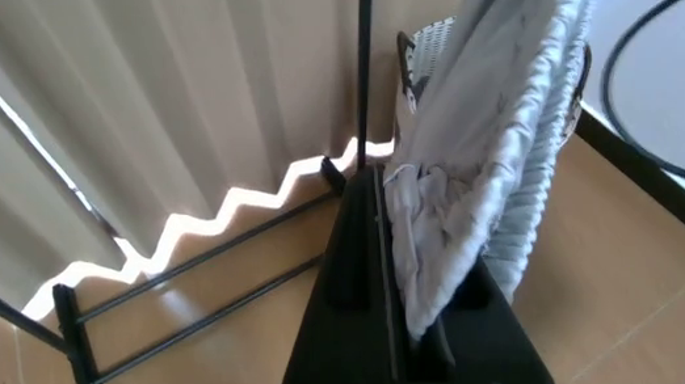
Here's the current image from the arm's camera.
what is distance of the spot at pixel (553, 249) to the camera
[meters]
1.116 m

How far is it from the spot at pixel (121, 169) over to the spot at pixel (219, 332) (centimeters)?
42.5 cm

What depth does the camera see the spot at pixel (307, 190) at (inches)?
49.2 in

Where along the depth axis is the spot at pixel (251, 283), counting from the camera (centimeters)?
108.3 cm

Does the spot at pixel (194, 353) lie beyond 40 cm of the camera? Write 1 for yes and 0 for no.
1

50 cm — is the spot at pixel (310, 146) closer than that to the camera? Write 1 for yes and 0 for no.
0

